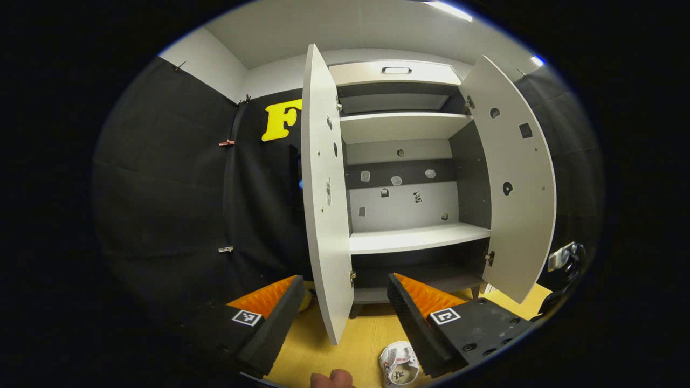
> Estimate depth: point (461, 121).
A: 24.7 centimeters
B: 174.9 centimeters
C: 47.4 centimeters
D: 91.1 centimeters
C
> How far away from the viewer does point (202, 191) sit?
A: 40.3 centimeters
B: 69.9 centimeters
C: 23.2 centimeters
B
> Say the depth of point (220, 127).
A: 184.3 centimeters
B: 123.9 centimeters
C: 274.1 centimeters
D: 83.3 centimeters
D
